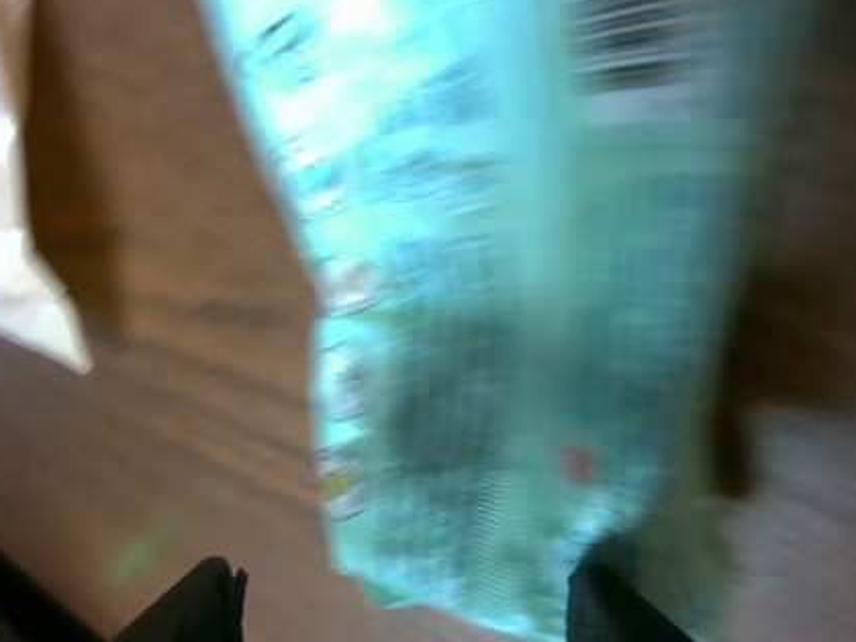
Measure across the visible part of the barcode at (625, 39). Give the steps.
Real size ≈ 1.3 cm
Endpoints: (573, 39), (693, 39)
Size in the image = 693 - 573 = 120 px
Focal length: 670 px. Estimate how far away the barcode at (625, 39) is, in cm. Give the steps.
Distance = focal length · real size / size in the image = 670 · 1.3 / 120 = 7.3 cm
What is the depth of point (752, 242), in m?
0.096
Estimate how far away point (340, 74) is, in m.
0.091
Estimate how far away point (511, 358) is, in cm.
9.5
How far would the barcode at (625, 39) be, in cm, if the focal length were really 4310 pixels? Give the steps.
Distance = focal length · real size / size in the image = 4310 · 1.3 / 120 = 46.7 cm
